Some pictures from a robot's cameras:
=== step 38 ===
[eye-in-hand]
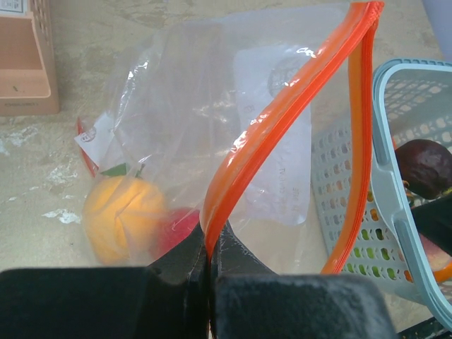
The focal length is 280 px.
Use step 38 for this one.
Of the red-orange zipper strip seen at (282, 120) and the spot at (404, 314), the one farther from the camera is the spot at (404, 314).
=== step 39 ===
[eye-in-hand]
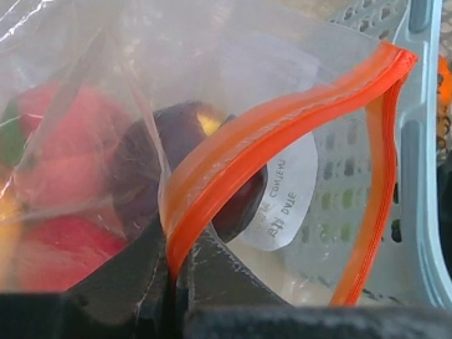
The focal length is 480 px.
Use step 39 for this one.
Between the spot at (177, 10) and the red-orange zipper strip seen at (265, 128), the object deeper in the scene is the spot at (177, 10).
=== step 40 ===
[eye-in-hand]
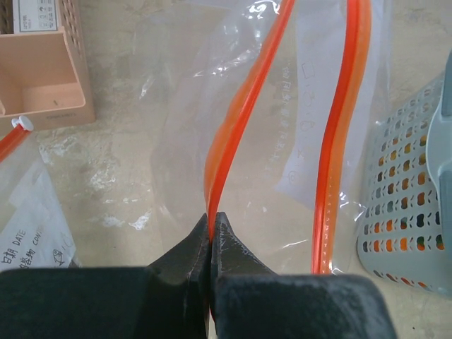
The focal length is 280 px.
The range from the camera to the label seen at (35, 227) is 19.7 centimetres.
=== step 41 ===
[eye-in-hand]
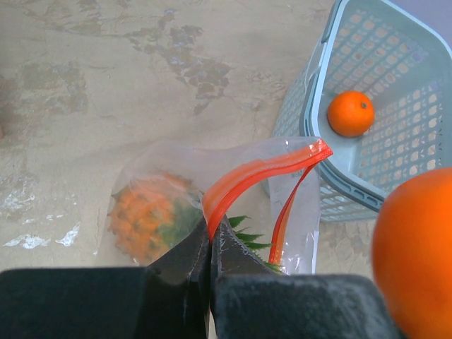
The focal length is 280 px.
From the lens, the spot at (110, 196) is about 34.1 centimetres away.
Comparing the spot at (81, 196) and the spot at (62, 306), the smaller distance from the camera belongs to the spot at (62, 306).
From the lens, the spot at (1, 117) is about 33.0 centimetres away.
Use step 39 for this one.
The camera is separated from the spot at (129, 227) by 24.6 centimetres.
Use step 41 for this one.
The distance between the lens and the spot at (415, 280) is 10.6 centimetres.
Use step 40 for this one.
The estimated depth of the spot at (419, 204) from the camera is 27.7 centimetres.
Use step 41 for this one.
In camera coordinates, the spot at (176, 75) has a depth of 42.8 centimetres.
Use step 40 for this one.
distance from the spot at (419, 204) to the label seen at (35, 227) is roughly 34.4 centimetres
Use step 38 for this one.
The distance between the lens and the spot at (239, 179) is 9.4 centimetres.
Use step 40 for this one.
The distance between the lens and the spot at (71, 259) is 21.0 centimetres.
